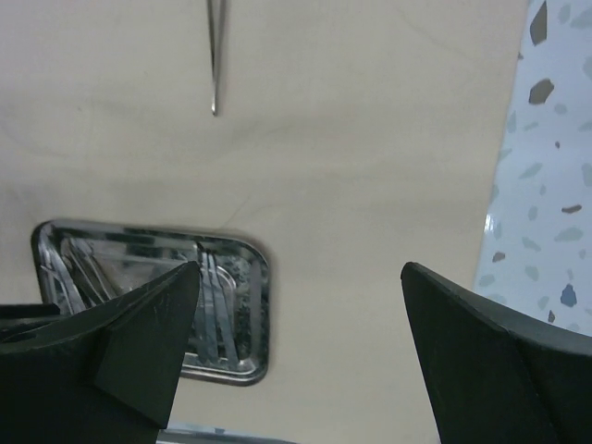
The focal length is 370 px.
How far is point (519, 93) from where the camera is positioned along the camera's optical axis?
0.878 feet

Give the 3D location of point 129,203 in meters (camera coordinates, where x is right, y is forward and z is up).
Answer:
(-0.162, 0.338, 0.023)

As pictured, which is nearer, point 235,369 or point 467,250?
point 467,250

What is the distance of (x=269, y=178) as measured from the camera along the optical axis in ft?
1.025

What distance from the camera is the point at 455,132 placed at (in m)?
0.281

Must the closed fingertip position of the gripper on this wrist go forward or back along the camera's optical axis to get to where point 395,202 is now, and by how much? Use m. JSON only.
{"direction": "forward", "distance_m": 0.154}

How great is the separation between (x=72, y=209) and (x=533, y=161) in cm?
41.0

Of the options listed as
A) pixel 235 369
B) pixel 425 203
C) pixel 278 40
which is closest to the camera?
pixel 278 40

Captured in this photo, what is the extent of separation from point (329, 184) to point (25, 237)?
315 millimetres

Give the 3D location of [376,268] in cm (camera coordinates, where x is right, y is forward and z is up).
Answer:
(6.5, 32.4, -3.6)

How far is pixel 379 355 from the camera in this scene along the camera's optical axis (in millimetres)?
351

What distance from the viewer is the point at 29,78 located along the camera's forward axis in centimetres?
31.5

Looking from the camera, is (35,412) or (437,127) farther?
(437,127)

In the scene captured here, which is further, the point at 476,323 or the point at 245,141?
the point at 245,141

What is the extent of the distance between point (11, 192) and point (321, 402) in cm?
37.6

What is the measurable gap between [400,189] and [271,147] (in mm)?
113

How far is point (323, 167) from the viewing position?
30.3 centimetres

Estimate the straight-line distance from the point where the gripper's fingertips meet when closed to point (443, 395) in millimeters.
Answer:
68

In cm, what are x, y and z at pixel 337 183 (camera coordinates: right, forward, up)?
(2.8, 30.6, 3.7)

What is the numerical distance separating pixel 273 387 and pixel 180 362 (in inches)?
11.00

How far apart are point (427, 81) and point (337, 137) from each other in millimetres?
79

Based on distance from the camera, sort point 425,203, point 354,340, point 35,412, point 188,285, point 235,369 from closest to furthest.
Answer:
1. point 35,412
2. point 188,285
3. point 425,203
4. point 354,340
5. point 235,369

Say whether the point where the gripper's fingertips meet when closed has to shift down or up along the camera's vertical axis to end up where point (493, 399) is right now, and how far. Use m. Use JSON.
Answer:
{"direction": "down", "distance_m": 0.020}

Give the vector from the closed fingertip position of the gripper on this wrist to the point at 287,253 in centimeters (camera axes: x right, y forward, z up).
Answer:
(-1.3, 18.2, -0.6)

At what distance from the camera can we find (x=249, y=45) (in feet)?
0.925

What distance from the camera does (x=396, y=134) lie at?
0.287 m

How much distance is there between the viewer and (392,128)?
0.286 m
